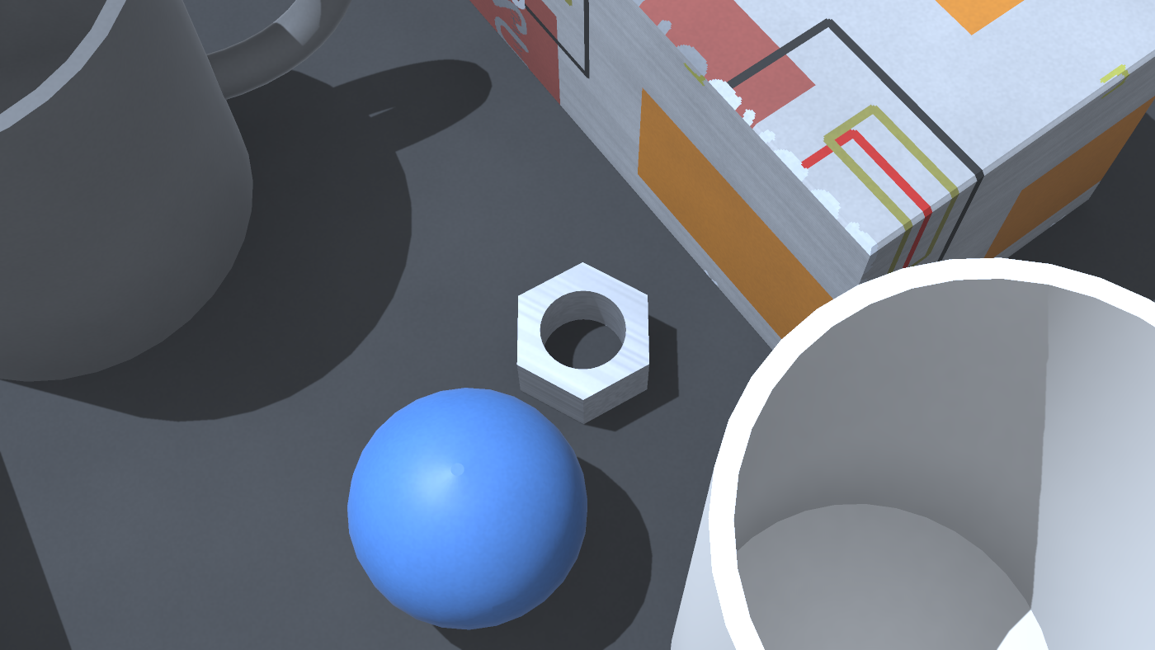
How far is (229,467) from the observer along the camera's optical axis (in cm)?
27.3

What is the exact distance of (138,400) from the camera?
0.916 feet

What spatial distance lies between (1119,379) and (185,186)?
0.168m

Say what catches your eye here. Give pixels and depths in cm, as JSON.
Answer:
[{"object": "ball", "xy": [467, 508], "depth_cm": 22.6}]

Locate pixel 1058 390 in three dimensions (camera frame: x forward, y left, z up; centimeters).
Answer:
(19.8, -6.9, -0.9)

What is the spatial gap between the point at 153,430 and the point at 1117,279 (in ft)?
0.659

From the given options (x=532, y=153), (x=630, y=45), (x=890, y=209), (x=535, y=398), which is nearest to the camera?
(x=890, y=209)

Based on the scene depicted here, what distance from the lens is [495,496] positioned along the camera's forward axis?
0.227m

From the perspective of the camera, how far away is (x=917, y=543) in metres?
0.261

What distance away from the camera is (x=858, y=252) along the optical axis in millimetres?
223

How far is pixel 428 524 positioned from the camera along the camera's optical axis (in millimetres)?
226

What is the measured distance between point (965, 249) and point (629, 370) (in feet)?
0.221

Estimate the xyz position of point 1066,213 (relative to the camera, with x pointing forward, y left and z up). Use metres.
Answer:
(0.292, -0.104, 0.024)

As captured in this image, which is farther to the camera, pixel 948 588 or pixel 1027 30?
pixel 948 588

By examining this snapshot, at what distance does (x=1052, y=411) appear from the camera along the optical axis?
0.670 feet

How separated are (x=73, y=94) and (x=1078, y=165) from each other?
0.182 meters

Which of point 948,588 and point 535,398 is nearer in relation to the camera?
point 948,588

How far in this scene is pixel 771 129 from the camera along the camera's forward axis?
229mm
